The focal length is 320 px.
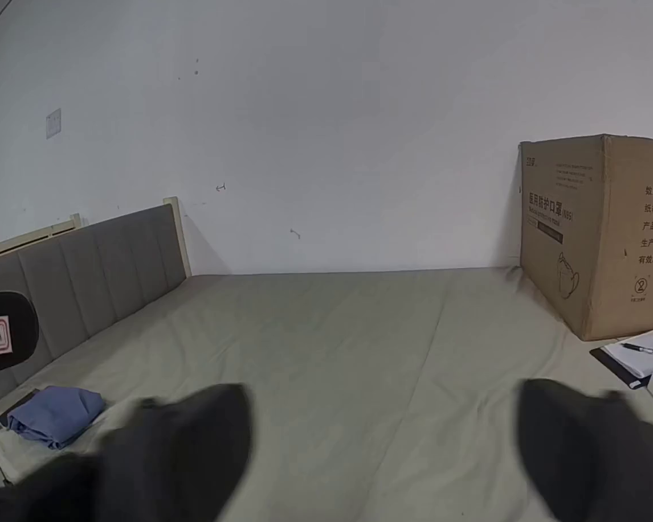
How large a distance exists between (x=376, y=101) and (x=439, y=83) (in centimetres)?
25.1

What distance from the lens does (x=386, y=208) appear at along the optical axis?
1.242 meters

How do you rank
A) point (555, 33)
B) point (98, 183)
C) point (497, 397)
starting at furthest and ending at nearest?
point (98, 183)
point (555, 33)
point (497, 397)

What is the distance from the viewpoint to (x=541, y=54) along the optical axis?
0.883 metres

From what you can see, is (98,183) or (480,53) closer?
(480,53)

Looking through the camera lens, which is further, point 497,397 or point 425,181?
point 425,181

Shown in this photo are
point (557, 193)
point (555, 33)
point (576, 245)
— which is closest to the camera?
point (576, 245)

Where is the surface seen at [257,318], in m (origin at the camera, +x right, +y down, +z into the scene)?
(-0.216, 0.178, 0.993)

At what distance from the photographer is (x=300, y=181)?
1298 mm

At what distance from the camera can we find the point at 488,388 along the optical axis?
1.783ft

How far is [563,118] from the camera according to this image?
3.084ft

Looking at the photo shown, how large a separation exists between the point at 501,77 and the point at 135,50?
5.821 ft

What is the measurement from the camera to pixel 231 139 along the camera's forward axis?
1.318 metres

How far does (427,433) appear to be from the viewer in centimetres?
47.7

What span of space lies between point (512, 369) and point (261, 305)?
790mm

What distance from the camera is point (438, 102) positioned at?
106.9 cm

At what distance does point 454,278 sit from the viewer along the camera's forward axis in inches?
43.87

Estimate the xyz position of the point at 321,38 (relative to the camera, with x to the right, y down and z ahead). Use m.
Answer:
(-0.051, -0.880, 1.097)

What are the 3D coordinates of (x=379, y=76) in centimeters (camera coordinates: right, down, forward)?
(18.3, -70.3, 109.3)

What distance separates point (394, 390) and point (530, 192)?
86.0cm

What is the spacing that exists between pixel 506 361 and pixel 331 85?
112.5cm

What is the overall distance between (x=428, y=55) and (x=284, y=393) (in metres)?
1.205

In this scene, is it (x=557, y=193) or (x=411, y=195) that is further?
(x=411, y=195)
